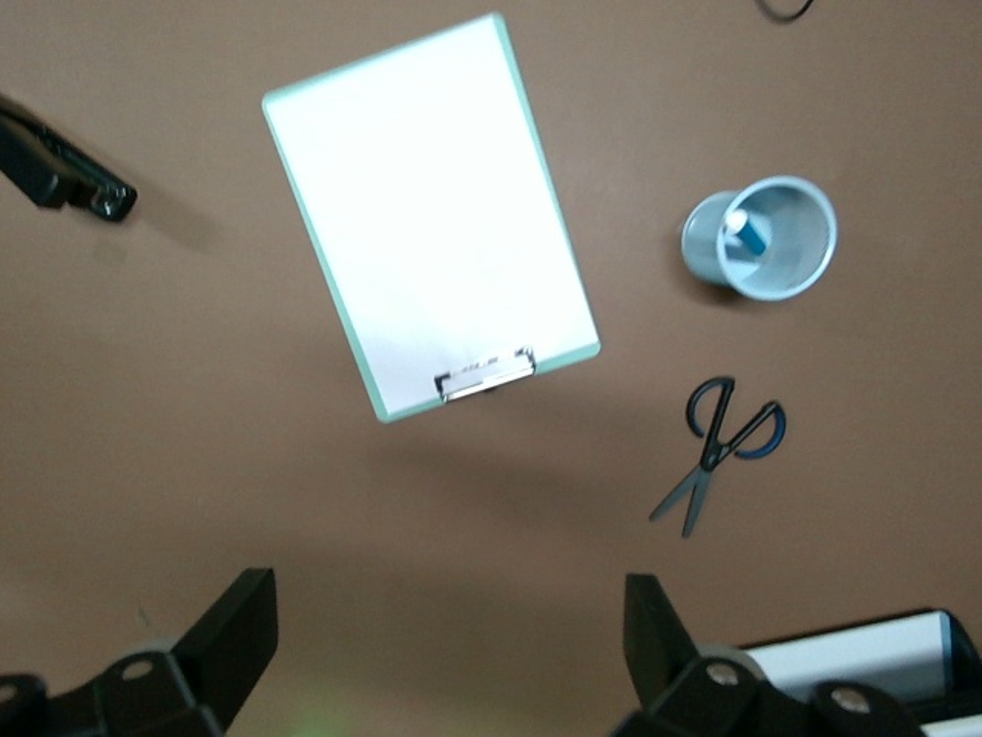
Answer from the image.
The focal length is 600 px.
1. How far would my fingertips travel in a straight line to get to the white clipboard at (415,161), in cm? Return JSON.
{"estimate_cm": 44.1}
